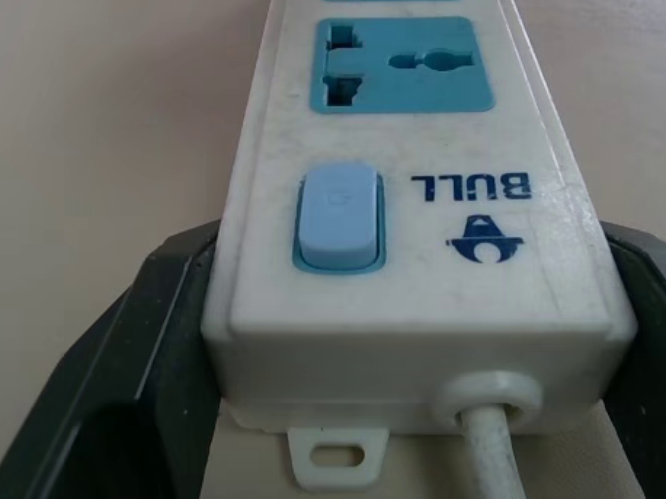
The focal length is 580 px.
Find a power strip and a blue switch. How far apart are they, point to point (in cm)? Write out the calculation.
Power strip: at (416, 272), depth ≈ 7.8 cm
Blue switch: at (338, 216), depth ≈ 8.2 cm
Difference across the image ≈ 1.3 cm
Depth difference = 8.2 - 7.8 = 0.4 cm
Straight-line distance = √(difference across the image² + depth difference²) = √(1.3² + 0.4²) = 1.4 cm
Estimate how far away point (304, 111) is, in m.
0.10
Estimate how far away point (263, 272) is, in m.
0.08
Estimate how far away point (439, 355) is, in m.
0.08
